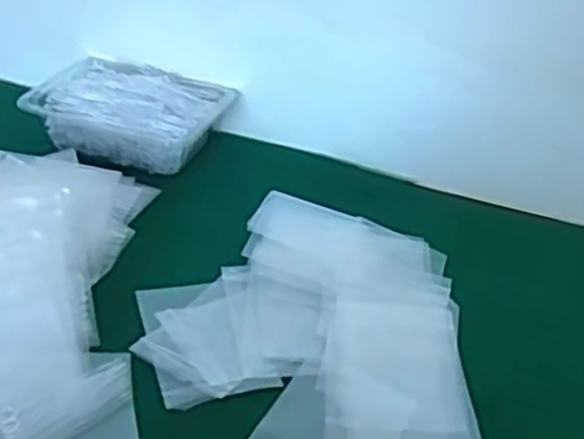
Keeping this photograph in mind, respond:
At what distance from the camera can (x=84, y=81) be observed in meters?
0.769

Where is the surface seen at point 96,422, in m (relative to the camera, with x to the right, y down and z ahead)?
(-0.122, 0.126, 0.513)

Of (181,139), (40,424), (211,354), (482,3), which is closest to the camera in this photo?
(40,424)

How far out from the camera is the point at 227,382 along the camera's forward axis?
1.789 ft

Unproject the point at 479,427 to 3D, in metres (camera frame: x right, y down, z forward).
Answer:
(0.121, 0.134, 0.535)

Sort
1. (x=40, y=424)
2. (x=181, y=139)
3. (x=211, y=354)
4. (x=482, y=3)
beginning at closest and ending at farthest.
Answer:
(x=40, y=424), (x=211, y=354), (x=181, y=139), (x=482, y=3)

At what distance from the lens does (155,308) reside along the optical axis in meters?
0.601

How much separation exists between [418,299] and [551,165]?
43.7cm

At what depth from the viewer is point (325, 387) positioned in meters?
0.552

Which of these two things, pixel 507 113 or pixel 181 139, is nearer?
pixel 181 139

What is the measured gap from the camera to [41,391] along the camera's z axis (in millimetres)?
519

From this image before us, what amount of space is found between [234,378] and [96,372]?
0.298 feet

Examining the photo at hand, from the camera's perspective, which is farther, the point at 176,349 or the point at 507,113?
the point at 507,113

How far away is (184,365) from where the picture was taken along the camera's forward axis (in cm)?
55.3

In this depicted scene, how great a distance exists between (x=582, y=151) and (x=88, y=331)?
2.095 feet

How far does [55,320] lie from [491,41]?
0.657m

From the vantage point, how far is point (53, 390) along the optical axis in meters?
0.522

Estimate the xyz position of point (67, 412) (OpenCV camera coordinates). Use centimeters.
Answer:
(-14.0, 12.0, 51.4)

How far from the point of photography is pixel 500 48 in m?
0.980

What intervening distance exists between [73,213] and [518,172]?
0.609 meters

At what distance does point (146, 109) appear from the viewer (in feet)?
2.450

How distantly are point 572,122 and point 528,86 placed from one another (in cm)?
6.8

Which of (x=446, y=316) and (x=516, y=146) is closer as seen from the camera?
(x=446, y=316)
